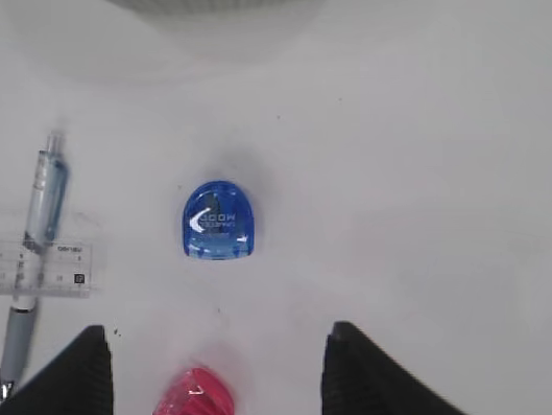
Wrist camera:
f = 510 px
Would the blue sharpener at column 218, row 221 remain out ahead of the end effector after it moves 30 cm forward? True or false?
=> false
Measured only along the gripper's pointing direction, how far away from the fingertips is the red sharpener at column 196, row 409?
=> 0.107 m
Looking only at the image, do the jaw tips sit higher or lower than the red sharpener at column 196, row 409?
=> higher
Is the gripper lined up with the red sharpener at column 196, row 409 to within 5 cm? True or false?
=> false
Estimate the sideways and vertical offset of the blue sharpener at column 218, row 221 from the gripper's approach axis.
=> right: 0.004 m, down: 0.027 m
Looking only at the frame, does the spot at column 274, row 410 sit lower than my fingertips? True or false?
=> true
